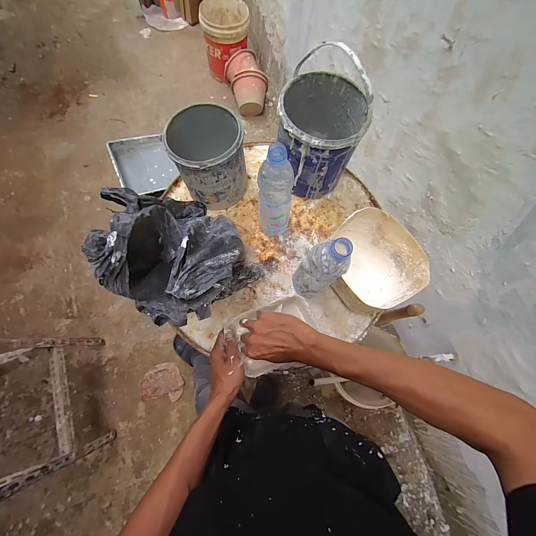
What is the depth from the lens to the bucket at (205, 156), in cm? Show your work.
Edges: (208, 102), (208, 209)
True span across the line of sight ~ 23.3 cm
Span in pixels = 209 - 102 = 107 px
Focal length ~ 270 px
Distance from the camera = focal length * true span / span in pixels = 270 * 23.3 / 107 = 58.8 cm
